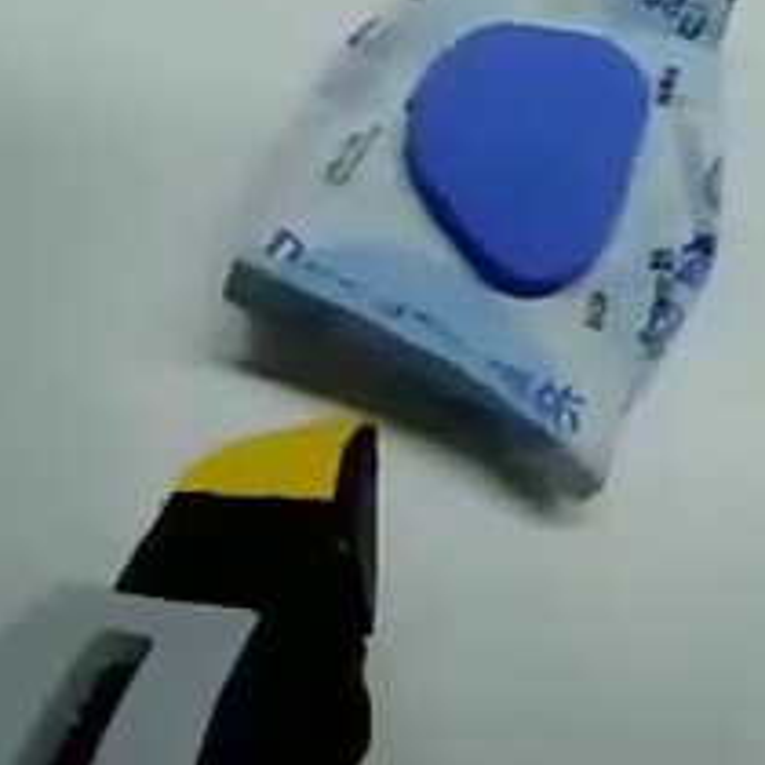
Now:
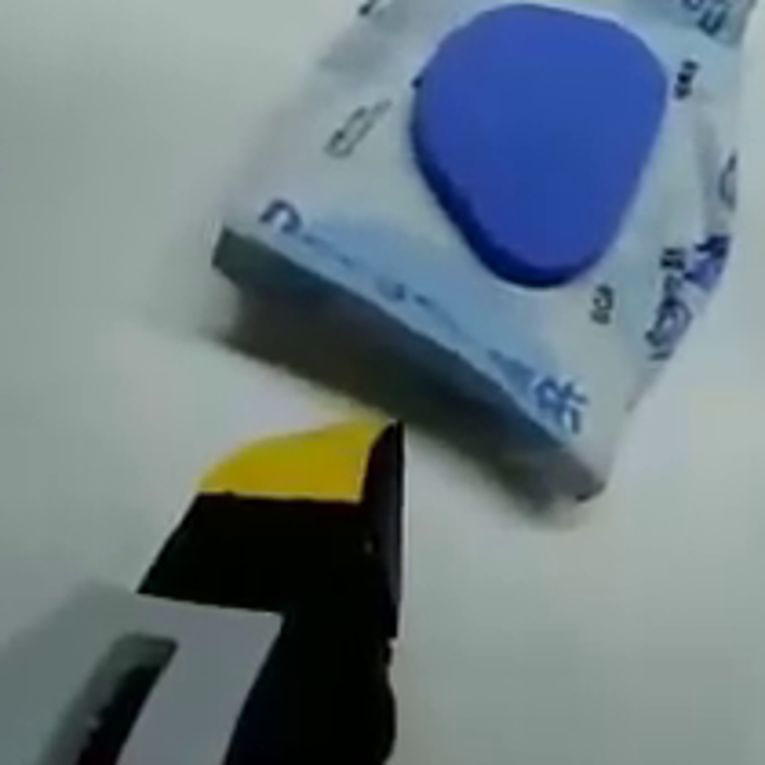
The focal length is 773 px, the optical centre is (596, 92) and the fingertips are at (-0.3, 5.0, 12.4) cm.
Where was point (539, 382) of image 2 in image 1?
[538, 387]
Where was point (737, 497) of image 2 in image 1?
[737, 491]
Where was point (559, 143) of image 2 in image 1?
[547, 159]
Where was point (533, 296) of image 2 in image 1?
[527, 306]
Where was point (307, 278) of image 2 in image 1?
[311, 302]
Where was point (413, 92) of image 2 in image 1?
[405, 117]
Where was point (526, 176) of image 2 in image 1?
[518, 193]
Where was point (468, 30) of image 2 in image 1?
[454, 52]
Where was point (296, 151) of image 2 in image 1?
[296, 181]
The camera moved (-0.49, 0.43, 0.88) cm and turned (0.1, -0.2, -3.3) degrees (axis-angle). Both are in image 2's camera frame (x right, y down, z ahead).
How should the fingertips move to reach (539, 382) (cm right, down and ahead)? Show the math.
Match in image 1: (538, 387)
Lens distortion: too large to triangulate
Depth by eye ≈ 17.2 cm
Right of the camera ≈ -1.3 cm
Down from the camera ≈ 6.8 cm
From the fingertips = (right, down, depth) - fingertips = (-1.3, 6.8, 17.2) - (-0.3, 5.0, 12.4) = (-1.0, 1.8, 4.8) cm
Would closing now pinch that exact spot? no
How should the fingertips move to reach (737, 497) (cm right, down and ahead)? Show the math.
Match in image 1: (737, 491)
Lens distortion: too large to triangulate
Depth by eye ≈ 18.5 cm
Right of the camera ≈ 3.8 cm
Down from the camera ≈ 10.9 cm
From the fingertips = (right, down, depth) - fingertips = (3.8, 10.9, 18.5) - (-0.3, 5.0, 12.4) = (4.1, 5.9, 6.1) cm
Would closing now pinch that exact spot? no
